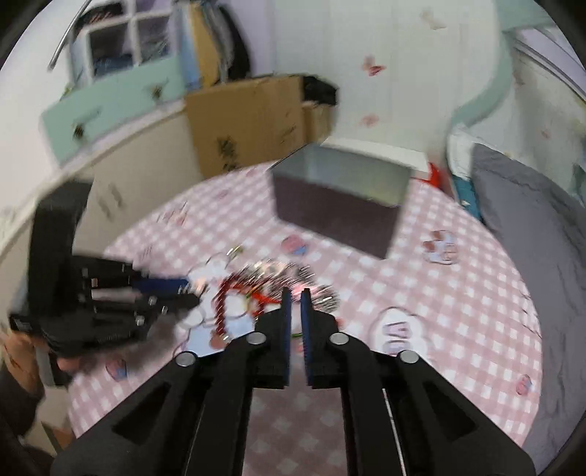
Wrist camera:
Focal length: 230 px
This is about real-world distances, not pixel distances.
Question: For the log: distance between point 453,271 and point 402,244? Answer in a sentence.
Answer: The distance is about 6.9cm.

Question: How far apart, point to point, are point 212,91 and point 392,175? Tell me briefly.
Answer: Estimated: 81.7cm.

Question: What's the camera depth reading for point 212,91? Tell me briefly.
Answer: Somewhere near 70.8cm.

